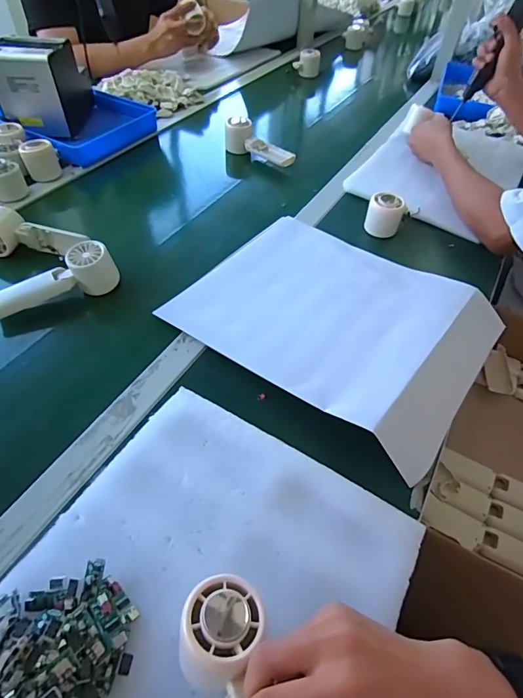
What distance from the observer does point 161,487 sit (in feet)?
1.228

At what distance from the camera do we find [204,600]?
27.1cm

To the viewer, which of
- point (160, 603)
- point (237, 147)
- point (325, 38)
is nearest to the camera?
point (160, 603)

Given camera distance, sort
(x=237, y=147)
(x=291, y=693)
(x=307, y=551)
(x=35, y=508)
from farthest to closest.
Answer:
1. (x=237, y=147)
2. (x=35, y=508)
3. (x=307, y=551)
4. (x=291, y=693)

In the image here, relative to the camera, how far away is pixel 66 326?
537 mm

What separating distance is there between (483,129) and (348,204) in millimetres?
492

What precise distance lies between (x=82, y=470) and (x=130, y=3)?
4.463ft

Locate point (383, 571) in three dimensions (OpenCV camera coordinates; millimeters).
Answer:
(102, 186, 339)

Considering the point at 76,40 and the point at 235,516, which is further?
the point at 76,40

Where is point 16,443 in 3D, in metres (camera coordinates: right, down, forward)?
(-0.253, 0.097, 0.420)

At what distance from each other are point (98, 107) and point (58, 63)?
0.558 ft

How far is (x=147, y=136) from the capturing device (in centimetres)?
88.8

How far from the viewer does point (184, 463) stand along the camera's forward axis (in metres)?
0.390

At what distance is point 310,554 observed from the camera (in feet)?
1.127

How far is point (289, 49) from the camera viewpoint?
1.291 meters

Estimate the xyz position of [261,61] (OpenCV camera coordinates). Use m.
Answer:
(-0.001, -0.889, 1.258)

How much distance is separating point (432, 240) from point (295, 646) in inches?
25.18

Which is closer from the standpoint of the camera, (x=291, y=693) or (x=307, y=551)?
(x=291, y=693)

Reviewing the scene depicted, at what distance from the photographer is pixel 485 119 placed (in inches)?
38.42

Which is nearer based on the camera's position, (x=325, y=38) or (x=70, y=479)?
(x=70, y=479)

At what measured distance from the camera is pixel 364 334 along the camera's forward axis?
50.2 centimetres

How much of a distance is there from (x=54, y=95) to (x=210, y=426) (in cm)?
74.7

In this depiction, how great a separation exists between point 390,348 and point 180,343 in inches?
10.22
